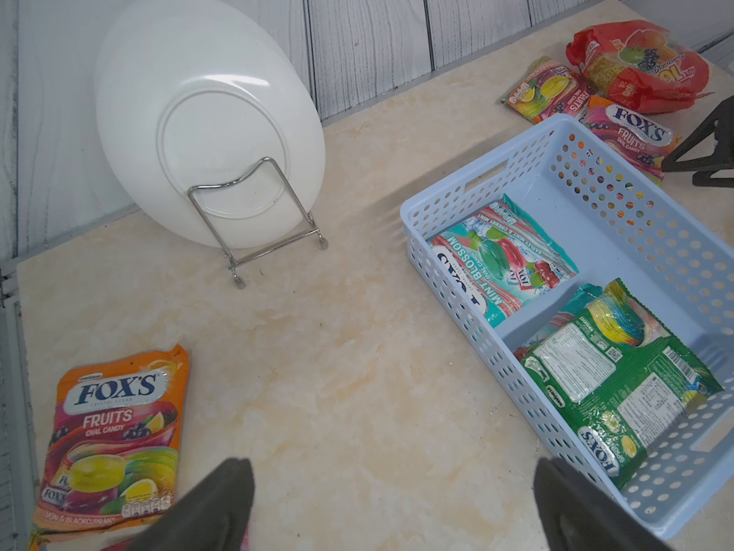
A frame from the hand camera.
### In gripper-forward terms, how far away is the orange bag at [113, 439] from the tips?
5.6 inches

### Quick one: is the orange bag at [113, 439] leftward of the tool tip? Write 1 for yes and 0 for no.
1

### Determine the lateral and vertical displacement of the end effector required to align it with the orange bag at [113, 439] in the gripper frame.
10.3 inches to the left, 6.5 inches down

